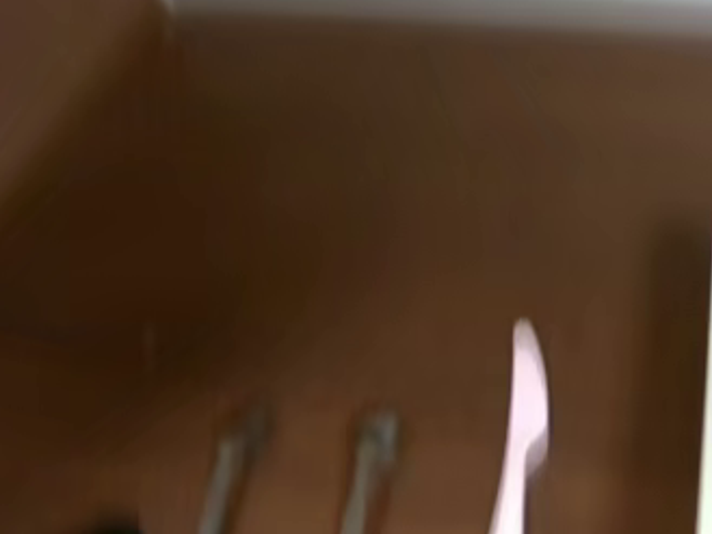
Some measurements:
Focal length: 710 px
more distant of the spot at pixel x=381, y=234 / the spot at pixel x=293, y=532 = spot at pixel x=381, y=234
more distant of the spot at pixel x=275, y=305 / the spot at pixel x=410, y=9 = spot at pixel x=410, y=9
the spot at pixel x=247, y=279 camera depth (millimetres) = 513
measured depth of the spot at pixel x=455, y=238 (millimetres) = 489
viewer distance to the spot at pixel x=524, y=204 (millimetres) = 493
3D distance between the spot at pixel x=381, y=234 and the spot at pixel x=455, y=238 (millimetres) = 54
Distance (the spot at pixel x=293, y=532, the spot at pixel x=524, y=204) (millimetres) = 266
